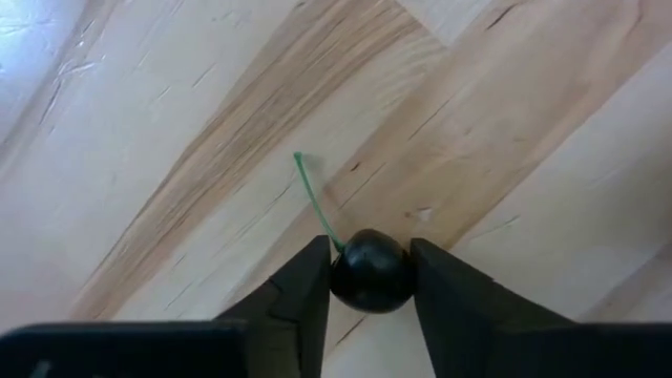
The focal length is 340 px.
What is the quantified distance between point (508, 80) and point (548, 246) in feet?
0.172

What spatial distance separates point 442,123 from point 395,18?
0.034m

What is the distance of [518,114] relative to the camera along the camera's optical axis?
100 millimetres

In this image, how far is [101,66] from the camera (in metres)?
0.113

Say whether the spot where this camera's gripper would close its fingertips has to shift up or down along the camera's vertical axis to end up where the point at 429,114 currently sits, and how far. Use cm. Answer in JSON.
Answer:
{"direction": "up", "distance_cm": 4.2}

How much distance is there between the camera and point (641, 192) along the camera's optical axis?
3.90 inches

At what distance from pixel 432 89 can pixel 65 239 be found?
5.58 inches

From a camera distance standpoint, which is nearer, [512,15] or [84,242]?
[512,15]

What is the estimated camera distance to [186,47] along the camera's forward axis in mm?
109

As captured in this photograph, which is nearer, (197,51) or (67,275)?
(197,51)

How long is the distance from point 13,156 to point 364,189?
129mm

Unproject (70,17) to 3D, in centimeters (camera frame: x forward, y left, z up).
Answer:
(11.2, 8.9, 5.8)

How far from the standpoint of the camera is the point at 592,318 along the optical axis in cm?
10.7

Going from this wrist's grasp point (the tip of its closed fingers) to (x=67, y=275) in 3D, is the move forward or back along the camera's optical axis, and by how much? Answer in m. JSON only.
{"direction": "forward", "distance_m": 0.020}

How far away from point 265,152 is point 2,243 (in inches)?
4.43

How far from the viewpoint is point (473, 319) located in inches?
2.54

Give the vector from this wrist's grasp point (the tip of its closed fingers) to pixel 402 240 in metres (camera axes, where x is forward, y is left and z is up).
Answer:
(0.001, -0.011, 0.003)

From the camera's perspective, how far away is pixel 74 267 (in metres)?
0.128

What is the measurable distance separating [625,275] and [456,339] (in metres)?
0.071

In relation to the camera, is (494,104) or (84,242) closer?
(494,104)

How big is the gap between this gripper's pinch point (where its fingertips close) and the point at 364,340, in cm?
3.4

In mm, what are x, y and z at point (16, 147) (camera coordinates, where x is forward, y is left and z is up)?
(123, 117, 16)

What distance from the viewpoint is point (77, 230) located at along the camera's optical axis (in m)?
0.125

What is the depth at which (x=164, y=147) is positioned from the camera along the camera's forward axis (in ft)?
0.379

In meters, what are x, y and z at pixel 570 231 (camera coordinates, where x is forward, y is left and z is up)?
(0.103, -0.071, -0.012)
